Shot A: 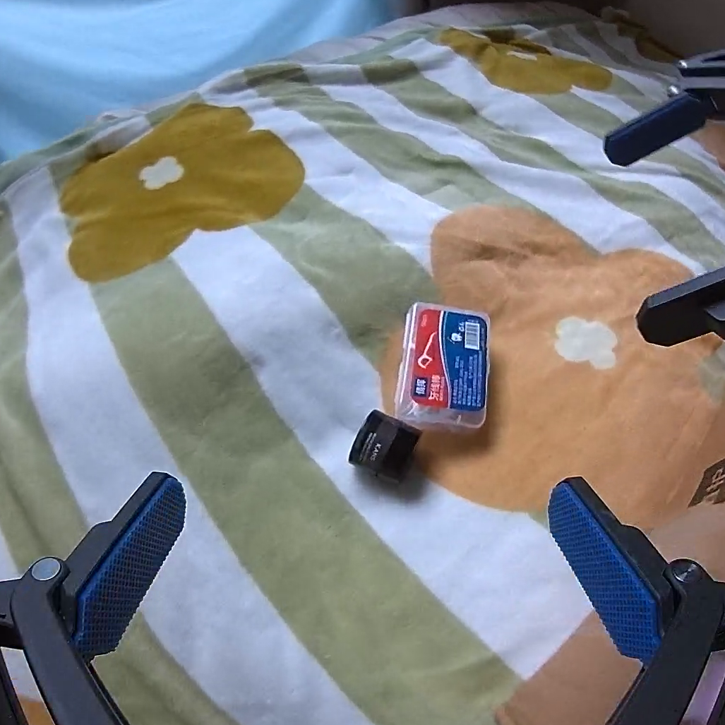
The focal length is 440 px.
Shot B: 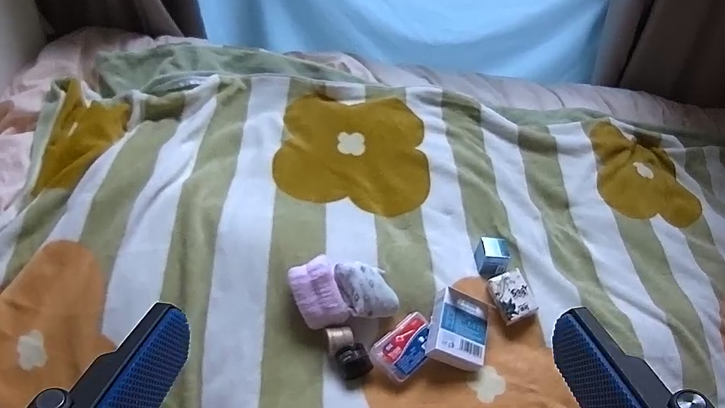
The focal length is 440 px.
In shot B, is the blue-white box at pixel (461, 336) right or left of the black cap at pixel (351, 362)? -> right
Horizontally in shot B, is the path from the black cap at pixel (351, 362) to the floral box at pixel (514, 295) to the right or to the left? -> right
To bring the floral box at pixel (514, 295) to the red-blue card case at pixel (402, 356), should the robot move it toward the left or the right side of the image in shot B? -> left
